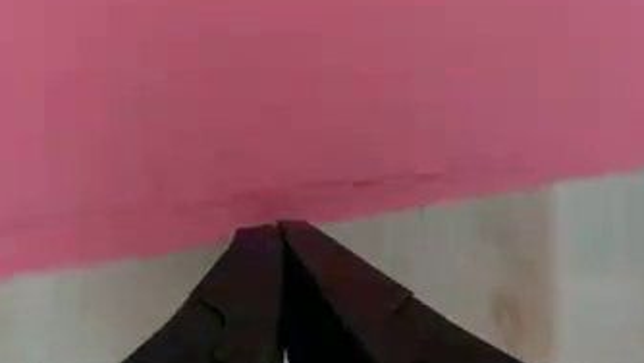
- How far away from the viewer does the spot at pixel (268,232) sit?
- roughly 3.8 inches
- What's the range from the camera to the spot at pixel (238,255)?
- roughly 3.4 inches
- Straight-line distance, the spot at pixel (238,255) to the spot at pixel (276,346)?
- roughly 0.9 inches
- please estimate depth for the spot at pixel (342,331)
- roughly 2.8 inches
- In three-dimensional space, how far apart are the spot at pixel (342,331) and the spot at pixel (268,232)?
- roughly 1.1 inches
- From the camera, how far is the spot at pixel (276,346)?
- roughly 2.6 inches
